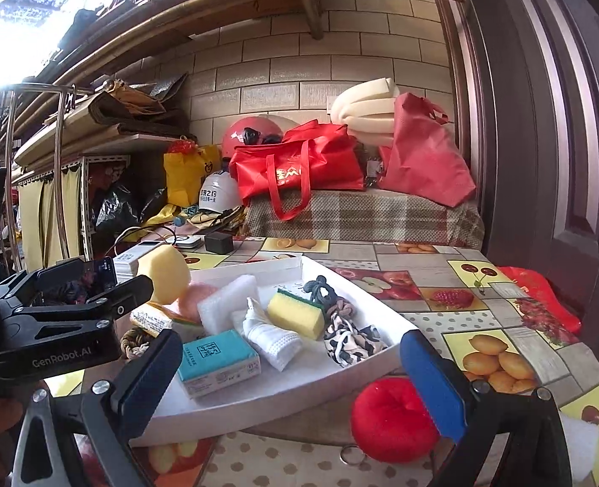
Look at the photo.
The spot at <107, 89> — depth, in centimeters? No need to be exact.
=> 64 cm
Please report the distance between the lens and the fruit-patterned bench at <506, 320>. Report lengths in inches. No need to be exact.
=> 11 in
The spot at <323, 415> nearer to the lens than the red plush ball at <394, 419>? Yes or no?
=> no
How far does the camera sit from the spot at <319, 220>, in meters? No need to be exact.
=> 0.77 m
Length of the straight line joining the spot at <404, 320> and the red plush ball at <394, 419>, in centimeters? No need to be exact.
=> 13 cm
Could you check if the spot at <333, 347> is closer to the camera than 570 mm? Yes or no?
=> yes
